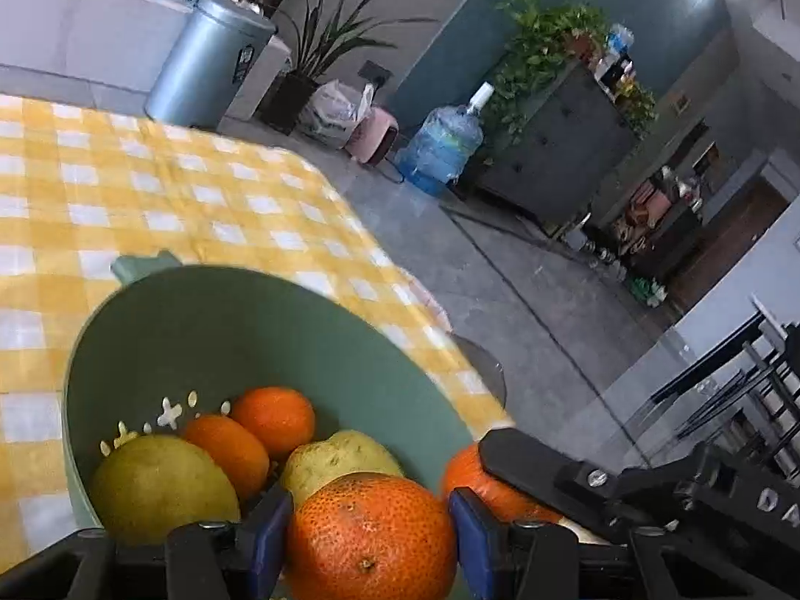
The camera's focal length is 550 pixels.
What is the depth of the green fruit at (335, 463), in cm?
25.7
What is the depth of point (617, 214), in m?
4.23
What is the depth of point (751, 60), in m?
3.18
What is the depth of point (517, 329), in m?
1.98
